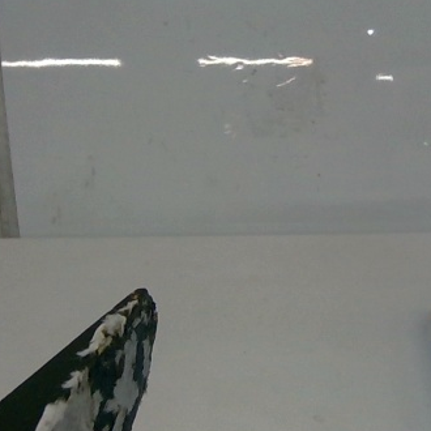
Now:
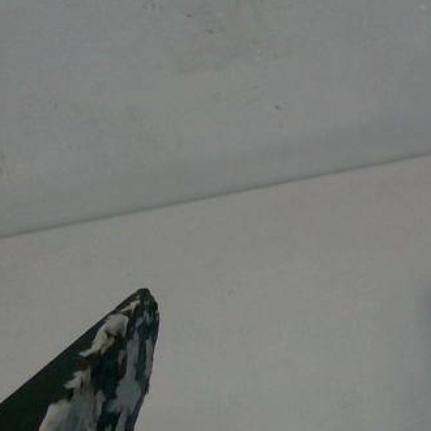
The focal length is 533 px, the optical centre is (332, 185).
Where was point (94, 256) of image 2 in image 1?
[151, 262]
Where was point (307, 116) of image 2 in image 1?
[339, 187]
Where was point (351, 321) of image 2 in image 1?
[361, 331]
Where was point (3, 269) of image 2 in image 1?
[71, 260]
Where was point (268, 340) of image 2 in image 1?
[293, 335]
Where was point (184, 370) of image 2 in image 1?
[224, 346]
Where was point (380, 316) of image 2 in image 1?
[384, 331]
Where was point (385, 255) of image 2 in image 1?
[391, 292]
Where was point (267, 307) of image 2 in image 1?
[294, 314]
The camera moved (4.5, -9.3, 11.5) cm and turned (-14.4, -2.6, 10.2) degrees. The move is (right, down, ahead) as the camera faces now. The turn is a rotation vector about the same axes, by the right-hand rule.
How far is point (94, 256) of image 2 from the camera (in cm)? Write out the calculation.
Same point in image 1: (151, 262)
Lens distortion: small
Without the rotation = (151, 262) rotated by (14.4, 2.6, -10.2) degrees = (184, 156)
Disparity in y = 156 - 256 = -100 px
Pixels from centre = 156 - 185 = -29 px
Depth = (focal length * move down - pixels from centre * move ahead) / disparity = (533 * (-9.3) - (-29) * 11.5) / (-100) = (-4956.9 - (-333.5)) / (-100) = -4623.4 / (-100) = 46.2 cm
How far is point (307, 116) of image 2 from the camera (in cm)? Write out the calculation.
Same point in image 1: (339, 187)
Lens distortion: small
Without the rotation = (339, 187) rotated by (14.4, 2.6, -10.2) degrees = (352, 47)
Disparity in y = 47 - 116 = -69 px
Pixels from centre = 47 - 185 = -138 px
Depth = (focal length * move down - pixels from centre * move ahead) / disparity = (533 * (-9.3) - (-138) * 11.5) / (-69) = (-4956.9 - (-1587)) / (-69) = -3369.9 / (-69) = 48.8 cm
